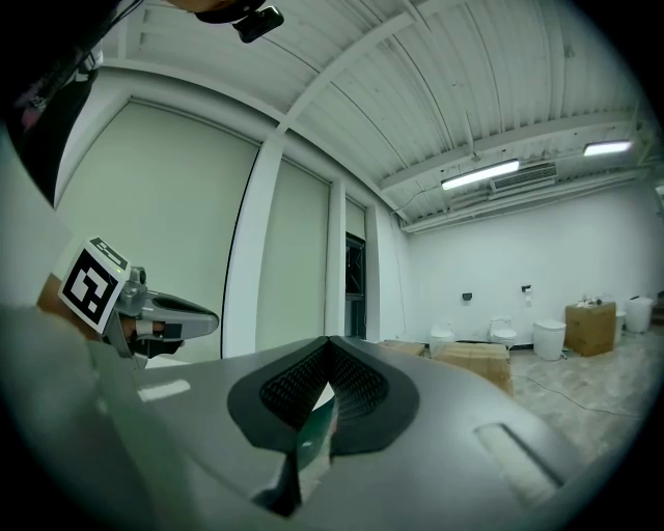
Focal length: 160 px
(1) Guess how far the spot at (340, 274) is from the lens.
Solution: 162 centimeters.
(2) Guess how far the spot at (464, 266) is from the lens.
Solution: 239 centimeters.
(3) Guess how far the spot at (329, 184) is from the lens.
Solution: 203 centimeters.
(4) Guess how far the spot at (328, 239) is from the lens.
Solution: 183 centimeters.
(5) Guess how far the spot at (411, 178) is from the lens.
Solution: 191 centimeters.
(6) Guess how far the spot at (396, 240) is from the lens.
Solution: 281 centimeters.
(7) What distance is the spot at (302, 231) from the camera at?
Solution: 162 centimeters.
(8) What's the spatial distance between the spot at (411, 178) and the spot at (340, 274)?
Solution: 169 centimeters.
